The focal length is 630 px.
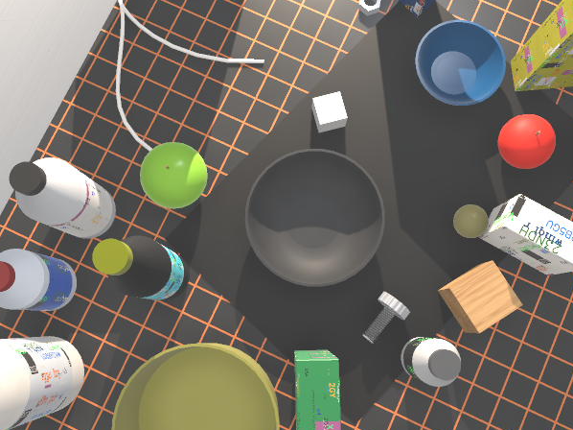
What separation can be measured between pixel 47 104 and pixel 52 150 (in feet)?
1.780

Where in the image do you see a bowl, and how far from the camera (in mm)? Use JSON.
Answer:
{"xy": [460, 62], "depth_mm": 795}

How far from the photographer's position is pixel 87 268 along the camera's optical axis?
0.760 meters

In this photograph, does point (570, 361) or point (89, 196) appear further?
point (570, 361)

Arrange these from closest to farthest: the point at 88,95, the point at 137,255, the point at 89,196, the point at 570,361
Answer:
the point at 137,255, the point at 89,196, the point at 570,361, the point at 88,95

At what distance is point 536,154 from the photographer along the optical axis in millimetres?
724

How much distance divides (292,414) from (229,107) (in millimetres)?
378

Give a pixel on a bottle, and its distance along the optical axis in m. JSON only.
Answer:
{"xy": [142, 268], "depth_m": 0.581}

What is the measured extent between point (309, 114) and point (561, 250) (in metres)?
0.331

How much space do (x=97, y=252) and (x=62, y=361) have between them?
0.213 meters

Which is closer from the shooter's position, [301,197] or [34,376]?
[34,376]

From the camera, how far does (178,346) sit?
651 mm

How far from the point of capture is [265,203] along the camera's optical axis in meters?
0.753

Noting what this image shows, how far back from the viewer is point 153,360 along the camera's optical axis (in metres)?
0.657

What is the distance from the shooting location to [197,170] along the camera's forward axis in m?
0.719

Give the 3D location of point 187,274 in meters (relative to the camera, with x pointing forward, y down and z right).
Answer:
(0.742, 0.070, -0.116)

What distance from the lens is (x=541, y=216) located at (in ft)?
2.206

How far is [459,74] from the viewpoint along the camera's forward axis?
31.18 inches

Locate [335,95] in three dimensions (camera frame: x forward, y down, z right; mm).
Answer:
(757, -143, 59)
